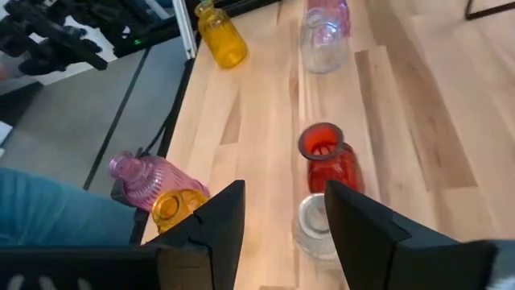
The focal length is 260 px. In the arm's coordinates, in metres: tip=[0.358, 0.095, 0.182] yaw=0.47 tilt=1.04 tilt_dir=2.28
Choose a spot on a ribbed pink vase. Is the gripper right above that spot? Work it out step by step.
Ribbed pink vase: at (150, 176)
Going straight down, the gripper lands at: (349, 273)
Error right in the picture ≈ -0.181 m
Error up in the picture ≈ 0.092 m
Picture right, in the arm's axes = (cos(yaw), sin(yaw)) = (cos(0.47), sin(0.47)) = (0.892, 0.453)
Picture up, in the arm's axes = (-sin(yaw), cos(yaw)) = (-0.453, 0.892)
Move = error right × picture right + error up × picture up = -0.181 × (0.892, 0.453) + 0.092 × (-0.453, 0.892) = (-0.203, 0.000) m
Target = tip + move = (0.358, 0.095) + (-0.203, 0.000) = (0.155, 0.095) m
Length of the move = √((-0.203)² + 0.000²) = 0.203 m
Lined up (within 0.02 m)? 0.203 ≥ 0.02, so no
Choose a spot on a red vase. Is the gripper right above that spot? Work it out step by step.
Red vase: at (333, 165)
Going straight down, the gripper lands at: (349, 273)
Error right in the picture ≈ 0.011 m (as if seen from straight overhead; perspective puts the point's pixel left of the landing spot)
Error up in the picture ≈ 0.068 m
Picture right, in the arm's axes = (cos(yaw), sin(yaw)) = (cos(0.47), sin(0.47)) = (0.892, 0.453)
Picture up, in the arm's axes = (-sin(yaw), cos(yaw)) = (-0.453, 0.892)
Move = error right × picture right + error up × picture up = 0.011 × (0.892, 0.453) + 0.068 × (-0.453, 0.892) = (-0.021, 0.066) m
Target = tip + move = (0.358, 0.095) + (-0.021, 0.066) = (0.337, 0.161) m
Length of the move = √((-0.021)² + 0.066²) = 0.069 m
Lined up (within 0.02 m)? 0.069 ≥ 0.02, so no
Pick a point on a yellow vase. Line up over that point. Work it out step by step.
Yellow vase: at (219, 32)
Going straight down, the gripper lands at: (349, 273)
Error right in the picture ≈ -0.137 m
Error up in the picture ≈ 0.375 m
Picture right, in the arm's axes = (cos(yaw), sin(yaw)) = (cos(0.47), sin(0.47)) = (0.892, 0.453)
Picture up, in the arm's axes = (-sin(yaw), cos(yaw)) = (-0.453, 0.892)
Move = error right × picture right + error up × picture up = -0.137 × (0.892, 0.453) + 0.375 × (-0.453, 0.892) = (-0.292, 0.272) m
Target = tip + move = (0.358, 0.095) + (-0.292, 0.272) = (0.066, 0.367) m
Length of the move = √((-0.292)² + 0.272²) = 0.399 m
Lined up before the move (within 0.02 m)? 0.399 ≥ 0.02, so no
